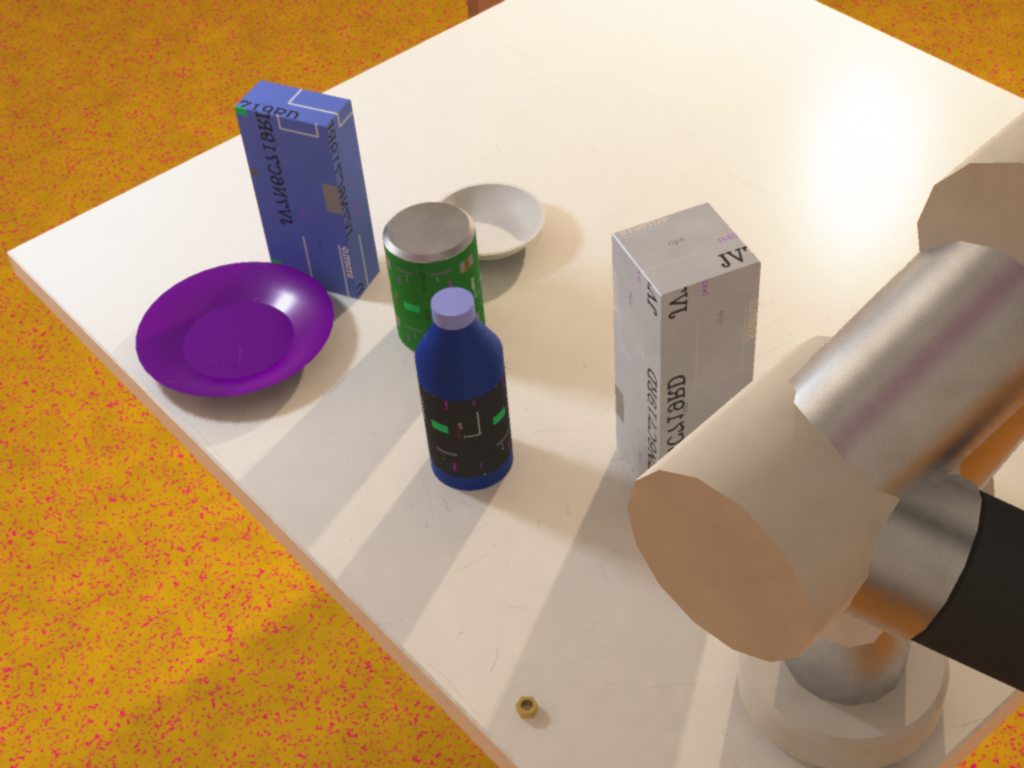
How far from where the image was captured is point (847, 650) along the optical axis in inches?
34.83

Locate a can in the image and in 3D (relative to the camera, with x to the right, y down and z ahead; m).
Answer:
(429,263), at (-0.064, -0.094, 1.146)

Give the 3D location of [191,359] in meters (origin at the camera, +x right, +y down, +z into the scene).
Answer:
(-0.268, -0.020, 1.234)

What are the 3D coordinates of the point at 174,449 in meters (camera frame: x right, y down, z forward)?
(-0.525, 0.102, 2.297)

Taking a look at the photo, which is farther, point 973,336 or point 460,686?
point 460,686

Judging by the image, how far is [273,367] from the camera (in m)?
1.22

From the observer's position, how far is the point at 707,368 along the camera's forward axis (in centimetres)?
100.5

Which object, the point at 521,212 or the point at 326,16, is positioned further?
the point at 326,16

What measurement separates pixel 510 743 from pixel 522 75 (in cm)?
77.6

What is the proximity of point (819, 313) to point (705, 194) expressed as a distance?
0.608 feet

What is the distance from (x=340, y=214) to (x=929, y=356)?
69.6 cm

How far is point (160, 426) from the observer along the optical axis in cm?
233.4

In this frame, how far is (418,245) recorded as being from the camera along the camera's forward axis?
115.4 cm

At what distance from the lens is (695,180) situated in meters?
1.37

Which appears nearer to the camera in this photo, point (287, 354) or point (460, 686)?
point (460, 686)

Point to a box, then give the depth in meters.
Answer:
(679, 328), 0.967 meters

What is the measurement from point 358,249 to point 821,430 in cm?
70.0

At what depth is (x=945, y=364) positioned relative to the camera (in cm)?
60.4

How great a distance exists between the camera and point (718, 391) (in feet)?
3.37
